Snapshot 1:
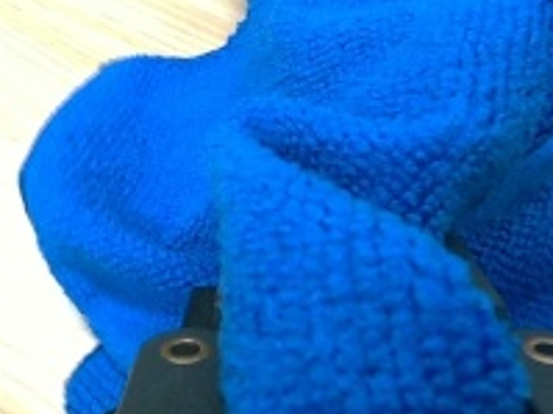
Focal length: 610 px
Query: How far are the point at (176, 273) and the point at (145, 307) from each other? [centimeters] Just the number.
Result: 1.2
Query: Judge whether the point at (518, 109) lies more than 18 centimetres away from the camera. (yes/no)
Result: No.
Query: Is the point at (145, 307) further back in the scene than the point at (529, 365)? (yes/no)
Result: Yes.
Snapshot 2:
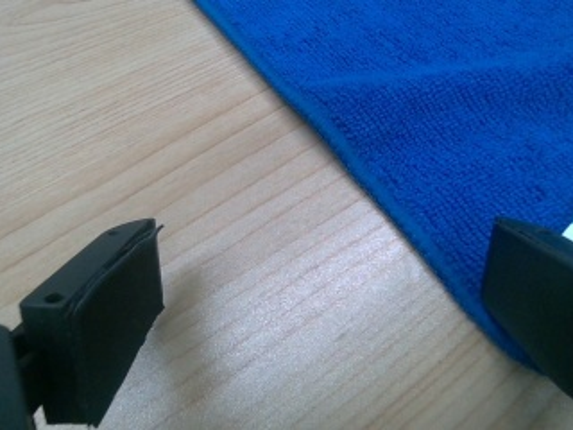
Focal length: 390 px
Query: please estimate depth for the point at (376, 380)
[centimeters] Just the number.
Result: 9.4
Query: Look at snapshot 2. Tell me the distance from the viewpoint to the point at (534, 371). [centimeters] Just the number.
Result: 9.4
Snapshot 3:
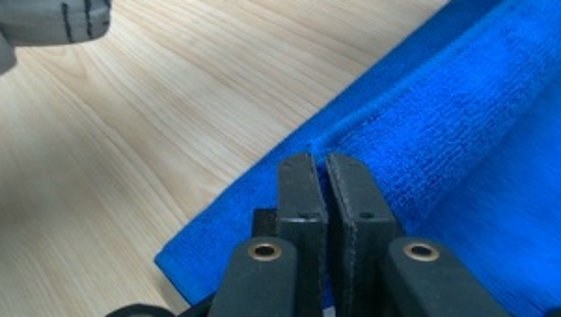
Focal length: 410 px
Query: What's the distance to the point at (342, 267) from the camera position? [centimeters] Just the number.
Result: 7.9
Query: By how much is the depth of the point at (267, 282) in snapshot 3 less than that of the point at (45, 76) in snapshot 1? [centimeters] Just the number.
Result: 11.6
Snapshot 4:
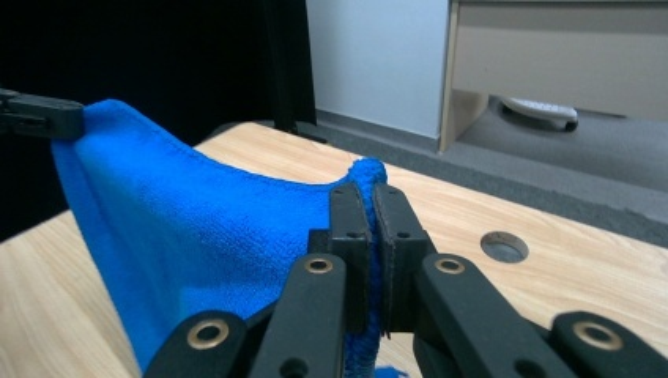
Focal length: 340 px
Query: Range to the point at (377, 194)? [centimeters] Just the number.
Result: 9.7
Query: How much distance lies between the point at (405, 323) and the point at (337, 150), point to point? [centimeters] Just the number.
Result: 52.4
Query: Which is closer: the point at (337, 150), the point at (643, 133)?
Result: point at (337, 150)
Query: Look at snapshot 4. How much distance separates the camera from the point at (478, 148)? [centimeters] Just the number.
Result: 163.7
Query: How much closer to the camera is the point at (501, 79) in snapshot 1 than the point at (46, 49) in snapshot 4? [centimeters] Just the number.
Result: 83.8
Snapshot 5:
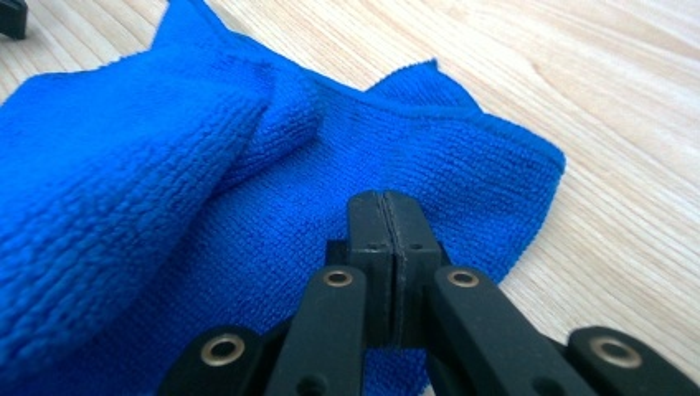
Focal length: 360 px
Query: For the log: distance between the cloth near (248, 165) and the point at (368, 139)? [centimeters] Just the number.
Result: 4.2
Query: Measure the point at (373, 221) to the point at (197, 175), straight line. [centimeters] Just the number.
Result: 4.7
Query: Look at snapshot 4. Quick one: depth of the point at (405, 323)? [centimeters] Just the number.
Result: 7.7
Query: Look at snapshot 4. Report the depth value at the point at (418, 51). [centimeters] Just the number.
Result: 145.4
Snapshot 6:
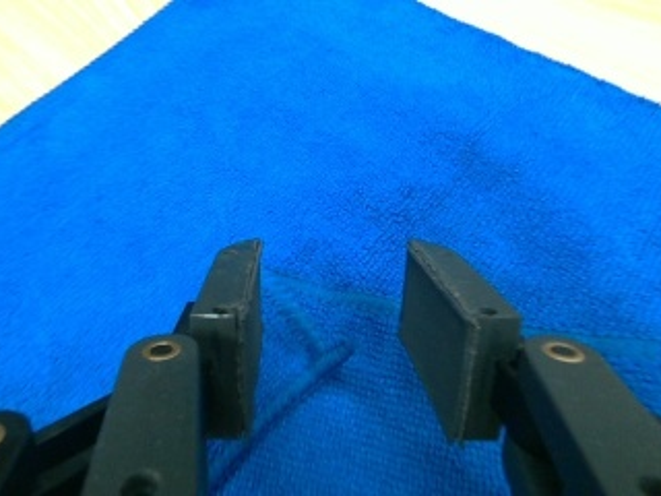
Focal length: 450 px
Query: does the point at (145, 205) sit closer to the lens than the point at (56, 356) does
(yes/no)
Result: No.
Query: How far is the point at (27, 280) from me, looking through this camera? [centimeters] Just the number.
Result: 13.7
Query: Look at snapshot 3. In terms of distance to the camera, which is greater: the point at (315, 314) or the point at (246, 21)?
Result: point at (246, 21)
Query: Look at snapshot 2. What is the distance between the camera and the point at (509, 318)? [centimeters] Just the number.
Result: 8.2
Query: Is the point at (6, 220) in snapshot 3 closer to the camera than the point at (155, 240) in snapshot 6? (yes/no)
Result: No.
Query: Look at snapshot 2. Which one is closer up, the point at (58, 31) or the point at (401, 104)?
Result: point at (401, 104)
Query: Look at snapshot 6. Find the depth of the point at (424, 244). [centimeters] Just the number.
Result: 10.1
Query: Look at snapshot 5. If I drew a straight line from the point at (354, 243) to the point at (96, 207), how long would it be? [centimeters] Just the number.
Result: 5.6
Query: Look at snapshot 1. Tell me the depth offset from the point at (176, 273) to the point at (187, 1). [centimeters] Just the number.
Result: 8.0
